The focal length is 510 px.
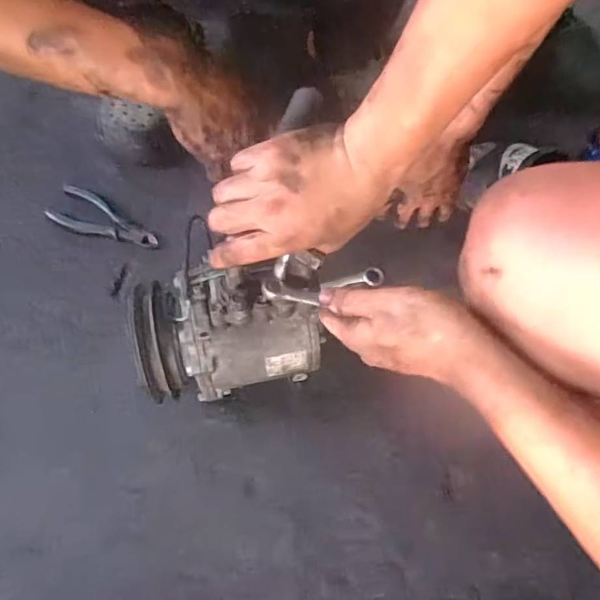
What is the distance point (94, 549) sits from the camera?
0.51 m

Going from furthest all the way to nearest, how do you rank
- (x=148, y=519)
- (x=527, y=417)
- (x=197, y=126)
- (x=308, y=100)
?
(x=148, y=519) > (x=197, y=126) > (x=308, y=100) > (x=527, y=417)

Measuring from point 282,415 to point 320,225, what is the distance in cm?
28.2

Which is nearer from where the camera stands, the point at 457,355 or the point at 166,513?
the point at 457,355

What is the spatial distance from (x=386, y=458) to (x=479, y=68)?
405mm

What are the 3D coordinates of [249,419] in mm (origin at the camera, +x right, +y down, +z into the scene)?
(-58, 139, 582)

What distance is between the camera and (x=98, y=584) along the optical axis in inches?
19.46

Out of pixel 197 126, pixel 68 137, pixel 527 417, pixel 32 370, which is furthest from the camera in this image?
pixel 68 137

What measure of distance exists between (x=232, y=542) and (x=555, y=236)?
1.399 feet

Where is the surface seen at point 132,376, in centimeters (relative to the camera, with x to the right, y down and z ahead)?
(-19.5, 8.9, 58.9)

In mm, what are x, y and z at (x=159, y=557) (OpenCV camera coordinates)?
(-144, 264, 510)

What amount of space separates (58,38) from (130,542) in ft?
1.51

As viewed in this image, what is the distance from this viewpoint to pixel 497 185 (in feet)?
1.21

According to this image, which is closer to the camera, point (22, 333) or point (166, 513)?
point (166, 513)

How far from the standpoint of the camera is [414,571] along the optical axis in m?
0.52

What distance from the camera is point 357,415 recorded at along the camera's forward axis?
0.58 meters

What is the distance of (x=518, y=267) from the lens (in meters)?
0.33

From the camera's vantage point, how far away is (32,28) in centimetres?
37.8

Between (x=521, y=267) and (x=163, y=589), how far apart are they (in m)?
0.45

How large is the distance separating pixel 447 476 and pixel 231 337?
0.28 metres

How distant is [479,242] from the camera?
1.192 feet

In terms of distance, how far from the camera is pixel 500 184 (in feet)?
1.20

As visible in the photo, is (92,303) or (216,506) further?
(92,303)
